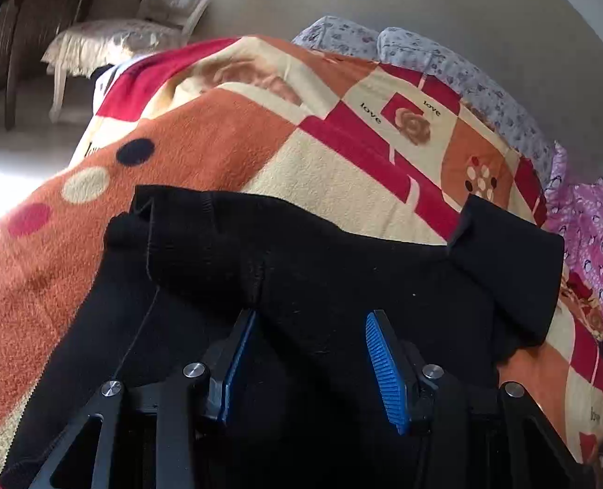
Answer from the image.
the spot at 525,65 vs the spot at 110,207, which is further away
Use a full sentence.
Comparing the spot at 525,65 with the spot at 110,207, the object at greater depth is the spot at 525,65.

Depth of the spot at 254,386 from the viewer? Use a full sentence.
From the look of it, the spot at 254,386 is 0.115 m from the camera.

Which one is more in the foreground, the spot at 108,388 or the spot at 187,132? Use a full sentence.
Looking at the spot at 108,388 and the spot at 187,132, what sits nearer the lens is the spot at 108,388.

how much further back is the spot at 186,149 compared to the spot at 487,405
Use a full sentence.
The additional distance from the camera to the spot at 186,149, beyond the spot at 487,405, is 0.147 m.

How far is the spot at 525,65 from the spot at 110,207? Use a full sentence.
The spot at 525,65 and the spot at 110,207 sit about 1.473 m from each other.

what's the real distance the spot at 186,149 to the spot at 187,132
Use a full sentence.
Measured in 3D, the distance from the spot at 186,149 to the spot at 187,132 is 0.021 m.

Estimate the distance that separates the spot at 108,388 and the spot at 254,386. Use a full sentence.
The segment joining the spot at 108,388 and the spot at 254,386 has a length of 0.066 m.

